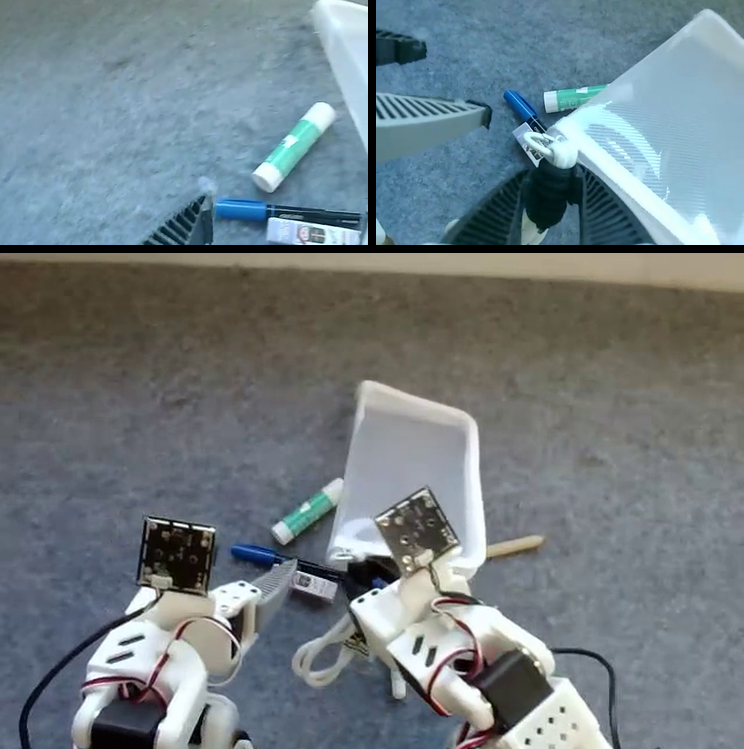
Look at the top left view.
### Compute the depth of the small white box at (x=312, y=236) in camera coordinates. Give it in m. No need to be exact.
0.21 m

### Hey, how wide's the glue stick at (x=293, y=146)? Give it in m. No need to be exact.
0.02 m

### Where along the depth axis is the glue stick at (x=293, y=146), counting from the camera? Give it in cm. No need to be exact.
24 cm

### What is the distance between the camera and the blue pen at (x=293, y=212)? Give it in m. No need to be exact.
0.22 m

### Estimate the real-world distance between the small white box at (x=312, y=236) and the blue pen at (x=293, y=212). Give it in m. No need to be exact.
0.02 m

